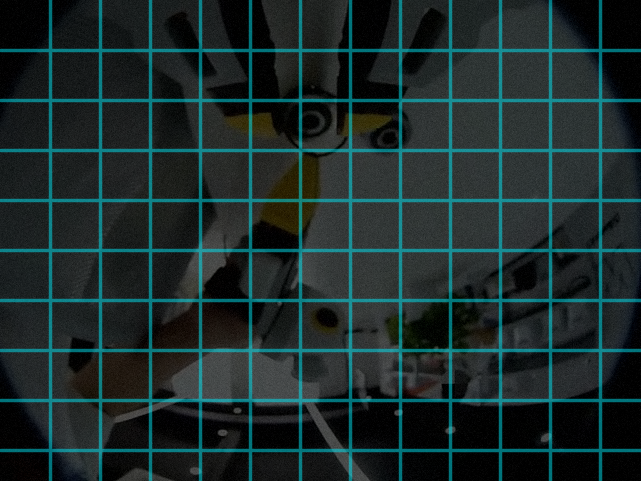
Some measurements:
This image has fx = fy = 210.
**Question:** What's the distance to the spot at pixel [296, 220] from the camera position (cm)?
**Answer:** The spot at pixel [296, 220] is at a depth of 12.9 cm.

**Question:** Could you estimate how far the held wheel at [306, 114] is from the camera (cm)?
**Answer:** The held wheel at [306, 114] sits 12.8 cm from the camera.

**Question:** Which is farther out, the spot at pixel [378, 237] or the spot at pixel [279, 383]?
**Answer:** When the spot at pixel [378, 237] and the spot at pixel [279, 383] are compared by camera distance, the farther is the spot at pixel [279, 383].

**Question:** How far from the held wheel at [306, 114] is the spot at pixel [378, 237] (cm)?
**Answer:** As the crow flies, the spot at pixel [378, 237] to the held wheel at [306, 114] is 25.6 cm.

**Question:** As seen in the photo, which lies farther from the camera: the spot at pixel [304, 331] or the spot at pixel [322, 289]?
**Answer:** From the camera's viewpoint, the farther of the spot at pixel [304, 331] and the spot at pixel [322, 289] is the spot at pixel [322, 289].

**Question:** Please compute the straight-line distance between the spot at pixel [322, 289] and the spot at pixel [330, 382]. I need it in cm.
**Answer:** The real-world distance between the spot at pixel [322, 289] and the spot at pixel [330, 382] is approximately 498.5 cm.

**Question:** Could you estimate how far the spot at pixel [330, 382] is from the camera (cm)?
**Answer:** Relative to the camera, the spot at pixel [330, 382] sits at a depth of 423.3 cm.

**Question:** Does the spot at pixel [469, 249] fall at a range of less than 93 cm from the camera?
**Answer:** Yes

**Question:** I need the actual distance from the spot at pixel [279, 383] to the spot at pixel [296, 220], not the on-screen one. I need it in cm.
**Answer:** Straight-line distance, the spot at pixel [279, 383] to the spot at pixel [296, 220]: 524.2 cm.

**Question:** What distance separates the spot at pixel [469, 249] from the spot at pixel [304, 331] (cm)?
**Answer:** The direct distance between the spot at pixel [469, 249] and the spot at pixel [304, 331] works out to 51.3 cm.

